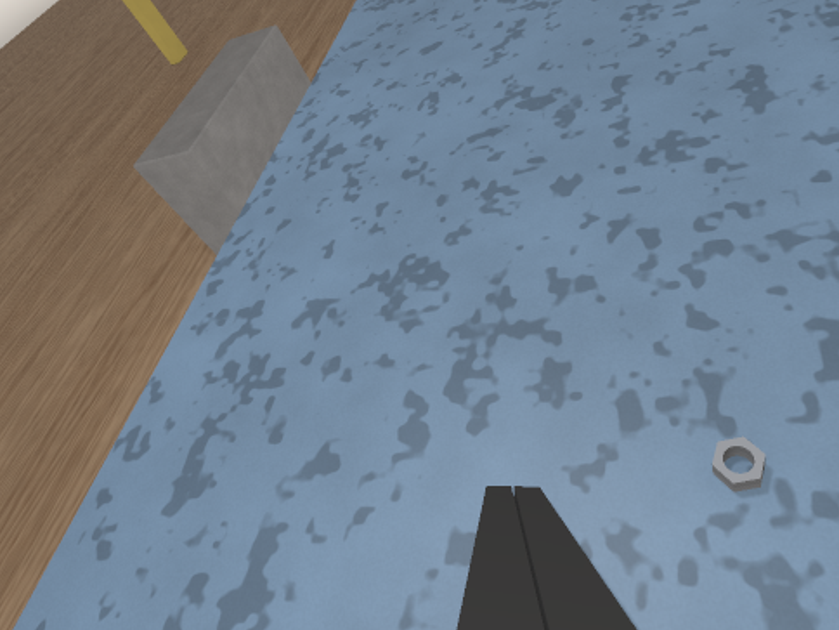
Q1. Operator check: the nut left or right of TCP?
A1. right

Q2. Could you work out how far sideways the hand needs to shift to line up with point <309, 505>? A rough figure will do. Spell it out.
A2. left: five centimetres

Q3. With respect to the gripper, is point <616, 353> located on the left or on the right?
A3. right

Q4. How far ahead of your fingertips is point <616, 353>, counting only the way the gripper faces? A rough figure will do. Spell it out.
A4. two centimetres

